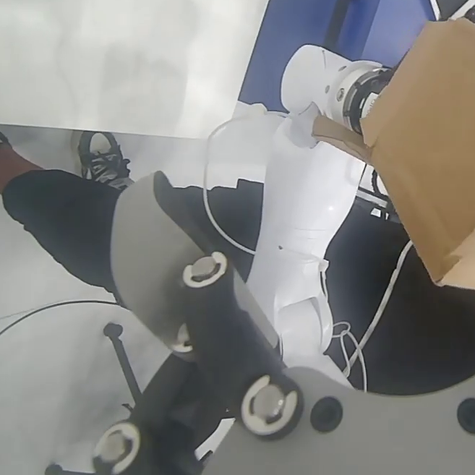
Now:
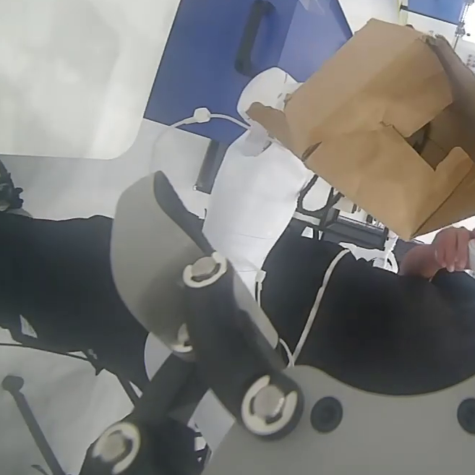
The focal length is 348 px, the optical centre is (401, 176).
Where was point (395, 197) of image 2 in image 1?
moved
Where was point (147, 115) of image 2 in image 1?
[241, 98]
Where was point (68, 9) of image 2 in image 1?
out of view
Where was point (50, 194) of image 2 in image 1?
[153, 166]
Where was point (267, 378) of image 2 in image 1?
on the gripper
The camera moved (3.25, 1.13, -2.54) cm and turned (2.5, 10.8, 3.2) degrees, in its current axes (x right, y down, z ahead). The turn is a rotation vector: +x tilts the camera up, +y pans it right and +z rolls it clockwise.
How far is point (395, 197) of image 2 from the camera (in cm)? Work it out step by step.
In image 1: it moved, so can't triangulate
Estimated depth ≈ 18.3 cm
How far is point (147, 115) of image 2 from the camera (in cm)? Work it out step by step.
In image 1: (241, 98)
Lens distortion: too large to triangulate
Estimated depth ≈ 59.8 cm
